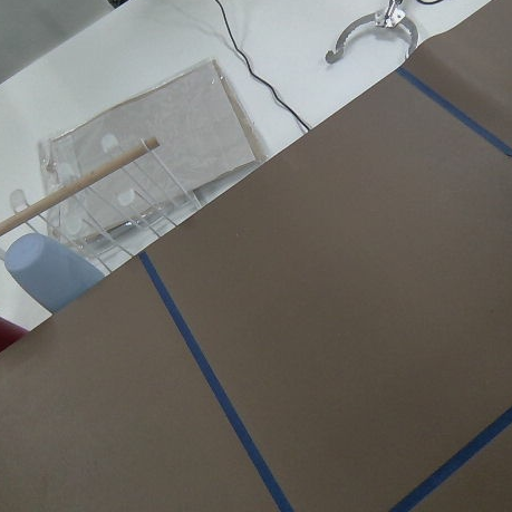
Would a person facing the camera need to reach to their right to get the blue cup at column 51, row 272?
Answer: Yes
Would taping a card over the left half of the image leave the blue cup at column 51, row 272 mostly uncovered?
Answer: No
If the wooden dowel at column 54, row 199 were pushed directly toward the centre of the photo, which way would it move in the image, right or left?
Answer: Right
